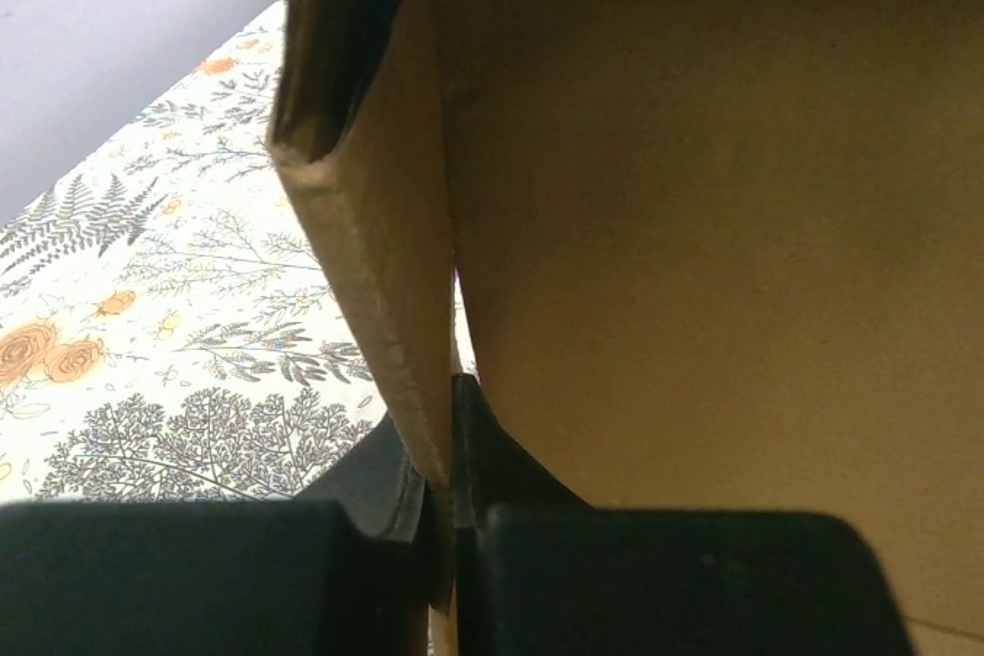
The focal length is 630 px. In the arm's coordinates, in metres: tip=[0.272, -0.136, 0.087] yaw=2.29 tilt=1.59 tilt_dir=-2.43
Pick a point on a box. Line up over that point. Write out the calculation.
Box: pixel (720, 156)
Going straight down, the gripper lands at: (503, 533)
Gap right in the image ~ 0.064 m
Gap up in the image ~ 0.016 m
Image right, in the arm's axes = (cos(yaw), sin(yaw)) = (cos(2.29), sin(2.29)) = (-0.659, 0.752)
Image up, in the arm's axes = (-sin(yaw), cos(yaw)) = (-0.752, -0.659)
Move = gap right * image right + gap up * image up = 0.064 * (-0.659, 0.752) + 0.016 * (-0.752, -0.659) = (-0.054, 0.038) m
New position = tip + move = (0.272, -0.136) + (-0.054, 0.038) = (0.218, -0.098) m
Length of the move = sqrt((-0.054)**2 + 0.038**2) = 0.066 m
Lined up before the move (within 0.02 m)? 0.066 >= 0.02, so no
